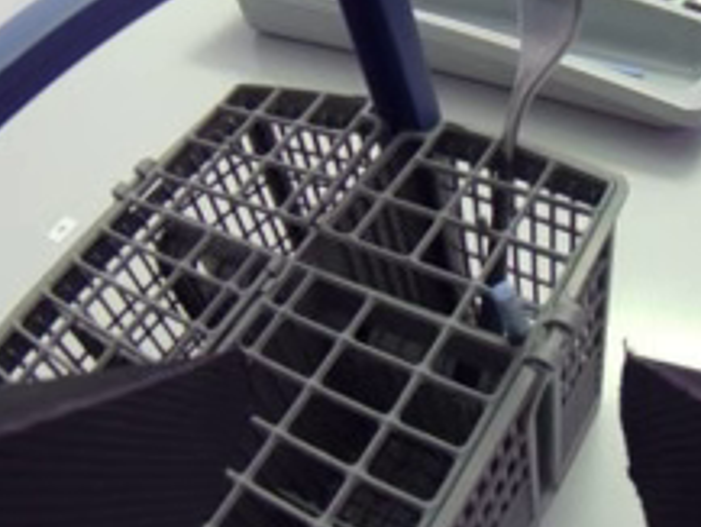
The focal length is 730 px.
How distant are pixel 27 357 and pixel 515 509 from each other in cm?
15.6

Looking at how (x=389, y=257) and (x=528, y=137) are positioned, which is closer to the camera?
(x=389, y=257)

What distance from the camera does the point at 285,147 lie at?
9.37 inches

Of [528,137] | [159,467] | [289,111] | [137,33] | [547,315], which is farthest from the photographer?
[137,33]

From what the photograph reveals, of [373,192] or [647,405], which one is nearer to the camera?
[647,405]

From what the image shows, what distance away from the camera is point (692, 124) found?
0.335 m

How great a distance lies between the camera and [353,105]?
24.0cm

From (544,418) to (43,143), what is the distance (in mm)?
424

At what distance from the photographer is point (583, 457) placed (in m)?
0.266

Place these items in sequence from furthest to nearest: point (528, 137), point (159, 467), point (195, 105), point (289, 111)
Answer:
point (195, 105), point (528, 137), point (289, 111), point (159, 467)

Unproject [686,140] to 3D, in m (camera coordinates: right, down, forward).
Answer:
(0.180, -0.064, 0.360)

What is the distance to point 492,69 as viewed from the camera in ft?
1.327

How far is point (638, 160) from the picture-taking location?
0.360m

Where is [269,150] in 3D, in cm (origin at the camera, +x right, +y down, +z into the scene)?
(-2.8, -3.8, 24.5)

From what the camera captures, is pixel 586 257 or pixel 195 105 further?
pixel 195 105

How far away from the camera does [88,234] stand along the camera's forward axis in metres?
0.227

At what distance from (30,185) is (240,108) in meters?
0.279

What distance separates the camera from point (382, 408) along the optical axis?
0.177m

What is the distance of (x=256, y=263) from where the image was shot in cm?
20.2

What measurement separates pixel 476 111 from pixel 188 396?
0.350 metres

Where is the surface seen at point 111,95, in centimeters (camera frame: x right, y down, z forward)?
(-18.1, -12.0, 51.8)

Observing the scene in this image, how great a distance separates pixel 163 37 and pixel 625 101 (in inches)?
14.82

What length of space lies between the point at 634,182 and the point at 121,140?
32.8 centimetres
